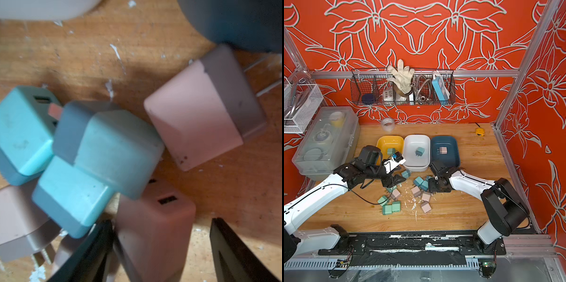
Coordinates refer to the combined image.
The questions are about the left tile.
- What's the range from the camera to the pink plug @ (x=155, y=232)? A rough figure will do. Answer in a sentence.
- From where the picture was taken, the pink plug @ (x=155, y=232) is about 7 cm away.
- Camera distance of pixel (x=177, y=75)? A rough figure will do. Answer in a sentence.
- The camera depth at pixel (x=177, y=75) is 7 cm.
- Range to pixel (x=22, y=49)? A rough figure will do. Answer in a sentence.
- As far as I can tell, pixel (x=22, y=49) is 12 cm from the camera.
- How far is pixel (x=177, y=75) to the pink plug @ (x=155, y=232)? A rough figure will do. Answer in a sentence.
- The Euclidean distance from pixel (x=177, y=75) to the pink plug @ (x=155, y=232) measures 7 cm.
- How much distance separates the camera from pixel (x=175, y=112)? A rough figure will do. Answer in a sentence.
- The distance from the camera to pixel (x=175, y=112) comes out to 7 cm.
- Estimate the distance between the camera and pixel (x=259, y=70). A rough figure will do. Answer in a sentence.
- As far as I can tell, pixel (x=259, y=70) is 8 cm from the camera.
- Quick one: depth of pixel (x=228, y=246)? A rough figure will do. Answer in a sentence.
- The camera sees pixel (x=228, y=246) at a depth of 7 cm.
